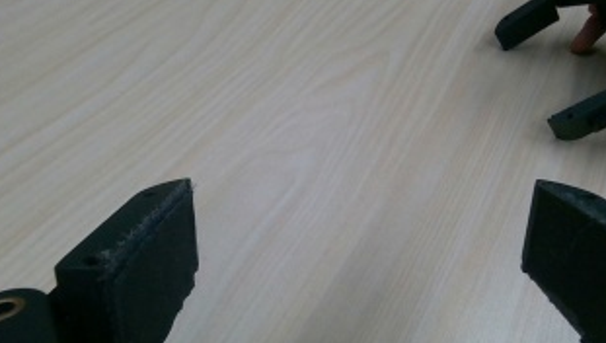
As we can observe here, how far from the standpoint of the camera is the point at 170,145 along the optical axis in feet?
0.785

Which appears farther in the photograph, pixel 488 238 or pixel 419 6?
pixel 419 6

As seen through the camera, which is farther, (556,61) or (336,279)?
(556,61)

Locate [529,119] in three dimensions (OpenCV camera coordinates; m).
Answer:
(0.143, -0.033, 0.261)

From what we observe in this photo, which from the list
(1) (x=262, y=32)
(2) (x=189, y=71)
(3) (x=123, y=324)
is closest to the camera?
(3) (x=123, y=324)

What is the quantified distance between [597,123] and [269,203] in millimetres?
189

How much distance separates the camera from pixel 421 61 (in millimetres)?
291

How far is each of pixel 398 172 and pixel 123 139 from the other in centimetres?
15.4

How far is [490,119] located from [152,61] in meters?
0.219

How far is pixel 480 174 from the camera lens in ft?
0.767

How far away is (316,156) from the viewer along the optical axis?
0.778 feet

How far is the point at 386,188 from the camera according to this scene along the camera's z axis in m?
0.226

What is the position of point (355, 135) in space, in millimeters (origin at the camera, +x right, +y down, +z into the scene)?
(31, -21, 248)

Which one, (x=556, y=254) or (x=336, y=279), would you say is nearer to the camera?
(x=556, y=254)

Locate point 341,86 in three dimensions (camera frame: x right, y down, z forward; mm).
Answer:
(25, -55, 273)

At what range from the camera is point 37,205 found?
214 mm

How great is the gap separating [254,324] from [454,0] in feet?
0.963

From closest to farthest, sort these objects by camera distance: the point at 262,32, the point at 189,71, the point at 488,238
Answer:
the point at 488,238
the point at 189,71
the point at 262,32

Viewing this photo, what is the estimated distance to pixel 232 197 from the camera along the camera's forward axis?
0.220 meters

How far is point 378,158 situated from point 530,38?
0.176 m

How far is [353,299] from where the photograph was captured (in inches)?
7.47

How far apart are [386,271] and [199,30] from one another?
0.695 ft

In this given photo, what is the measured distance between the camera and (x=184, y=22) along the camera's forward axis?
306 millimetres
